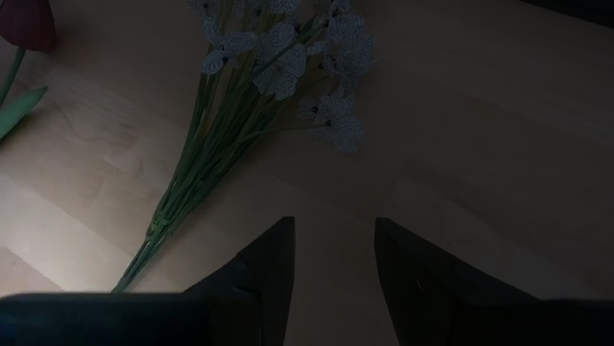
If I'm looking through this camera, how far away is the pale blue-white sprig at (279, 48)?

0.164 m

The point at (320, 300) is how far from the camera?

0.180 m

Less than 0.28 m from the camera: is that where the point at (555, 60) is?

yep

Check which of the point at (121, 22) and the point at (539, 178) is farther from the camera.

the point at (121, 22)

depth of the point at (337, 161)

0.188 m

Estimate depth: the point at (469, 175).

0.172 m

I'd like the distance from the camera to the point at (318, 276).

0.182 m

